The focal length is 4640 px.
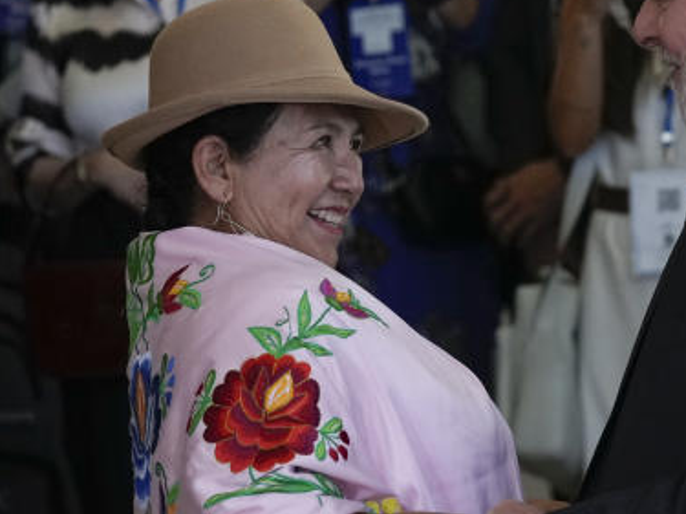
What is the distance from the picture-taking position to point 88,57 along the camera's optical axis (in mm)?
9009

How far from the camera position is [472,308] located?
10136 millimetres

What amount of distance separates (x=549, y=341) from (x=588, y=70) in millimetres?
572

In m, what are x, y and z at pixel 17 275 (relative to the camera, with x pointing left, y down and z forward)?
(0.76, 0.04, 10.80)

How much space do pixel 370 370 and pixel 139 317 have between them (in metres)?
0.41

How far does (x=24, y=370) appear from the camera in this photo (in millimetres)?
10766

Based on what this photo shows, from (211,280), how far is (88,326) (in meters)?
3.64

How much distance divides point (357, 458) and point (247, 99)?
0.52 metres

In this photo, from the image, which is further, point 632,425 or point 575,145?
point 575,145

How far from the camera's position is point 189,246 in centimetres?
512

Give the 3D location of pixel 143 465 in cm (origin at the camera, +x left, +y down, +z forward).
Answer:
(22, 23, 510)

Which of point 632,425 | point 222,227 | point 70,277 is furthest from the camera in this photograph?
point 70,277

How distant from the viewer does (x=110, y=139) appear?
17.6 feet

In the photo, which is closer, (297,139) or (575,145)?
(297,139)

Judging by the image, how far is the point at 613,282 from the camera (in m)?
9.29

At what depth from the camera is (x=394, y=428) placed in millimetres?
4881

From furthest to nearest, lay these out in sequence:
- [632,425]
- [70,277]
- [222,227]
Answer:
[70,277] → [222,227] → [632,425]

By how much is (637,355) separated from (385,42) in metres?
5.24

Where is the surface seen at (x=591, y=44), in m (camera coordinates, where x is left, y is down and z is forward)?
(-0.50, -0.42, 9.24)

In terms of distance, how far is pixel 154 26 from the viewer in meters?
9.00

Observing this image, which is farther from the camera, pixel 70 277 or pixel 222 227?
pixel 70 277

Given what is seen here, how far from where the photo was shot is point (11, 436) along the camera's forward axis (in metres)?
10.6

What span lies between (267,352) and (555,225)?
5.04m
